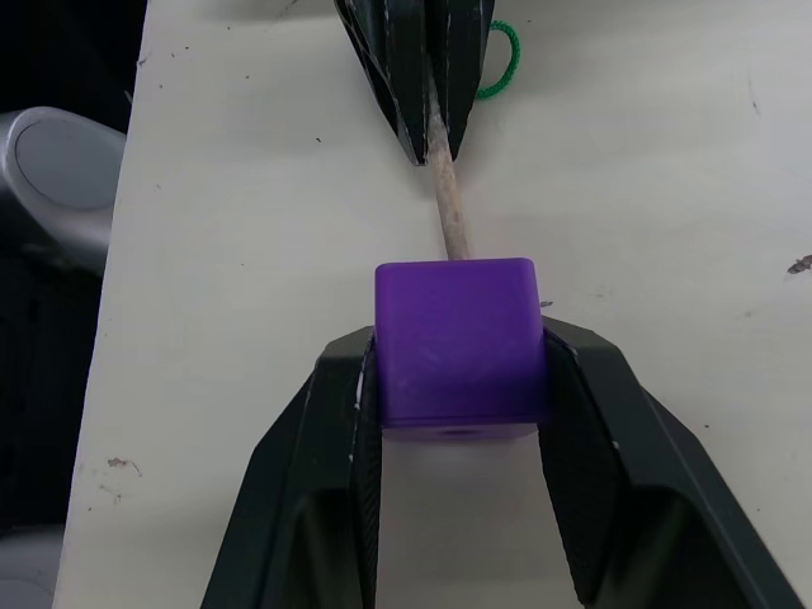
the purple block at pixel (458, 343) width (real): 2.7 cm
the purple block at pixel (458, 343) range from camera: 8.0 cm
